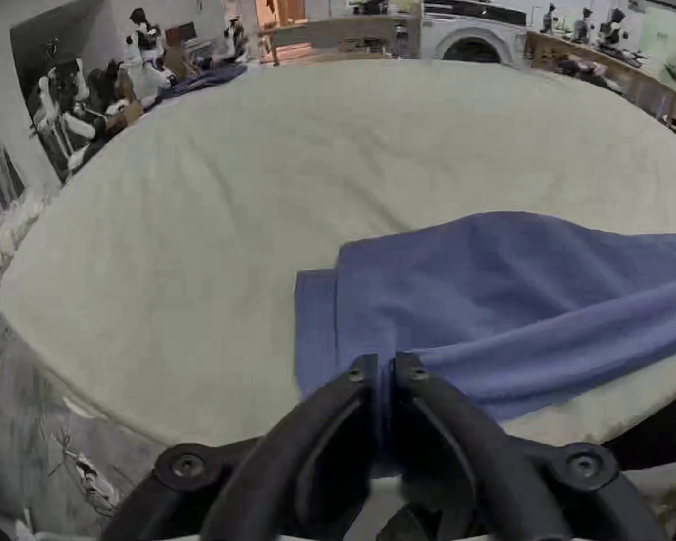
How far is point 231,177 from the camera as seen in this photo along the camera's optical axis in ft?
0.99

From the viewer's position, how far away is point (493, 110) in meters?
0.37

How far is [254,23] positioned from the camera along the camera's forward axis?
4.09 metres

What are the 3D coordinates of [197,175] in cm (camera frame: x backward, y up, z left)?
(-31.9, 11.9, 19.2)

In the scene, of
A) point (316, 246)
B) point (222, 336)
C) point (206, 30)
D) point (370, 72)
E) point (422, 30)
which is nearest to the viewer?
point (222, 336)

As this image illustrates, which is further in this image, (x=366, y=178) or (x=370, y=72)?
(x=370, y=72)

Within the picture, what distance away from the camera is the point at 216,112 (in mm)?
494

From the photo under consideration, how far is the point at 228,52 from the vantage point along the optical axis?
2517 mm

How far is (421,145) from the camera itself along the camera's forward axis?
29.7cm

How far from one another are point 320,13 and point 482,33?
523.8 cm

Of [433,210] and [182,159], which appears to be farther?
[182,159]

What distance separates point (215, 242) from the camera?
0.24 meters

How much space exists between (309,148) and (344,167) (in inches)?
2.79

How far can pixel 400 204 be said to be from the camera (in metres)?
0.23

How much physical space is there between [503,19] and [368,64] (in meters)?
0.90

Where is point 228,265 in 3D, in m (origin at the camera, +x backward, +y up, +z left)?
(-0.221, 0.002, 0.094)

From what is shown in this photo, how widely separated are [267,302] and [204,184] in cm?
20.1

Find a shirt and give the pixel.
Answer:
(515,304)
